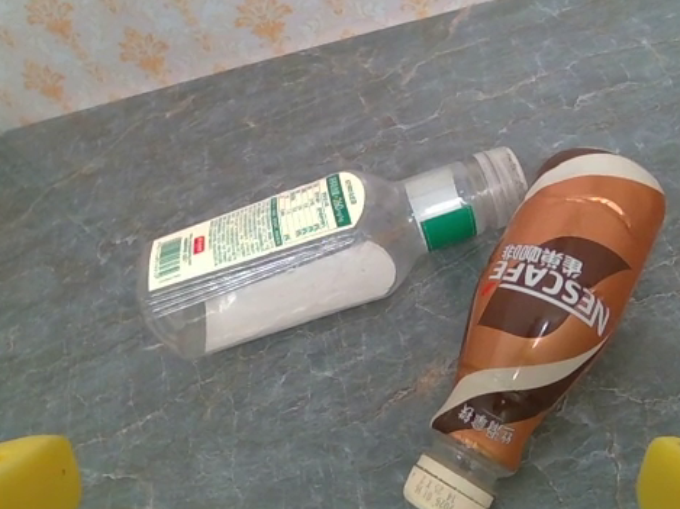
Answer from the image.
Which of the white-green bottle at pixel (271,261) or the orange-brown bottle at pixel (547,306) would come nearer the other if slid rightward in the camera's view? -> the white-green bottle
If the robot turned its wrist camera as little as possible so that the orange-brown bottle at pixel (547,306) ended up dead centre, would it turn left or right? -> right
